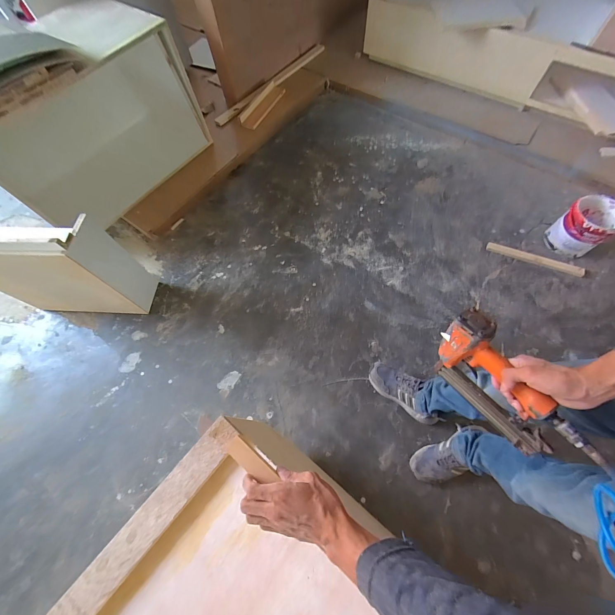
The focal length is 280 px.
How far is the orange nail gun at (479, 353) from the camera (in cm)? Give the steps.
Edges: (441, 341), (551, 451)
Real span ≈ 28.1 cm
Span in pixels = sqrt((551 - 441)^2 + (451 - 341)^2) = 156 px
Distance = focal length * real span / span in pixels = 280 * 28.1 / 156 = 50.4 cm
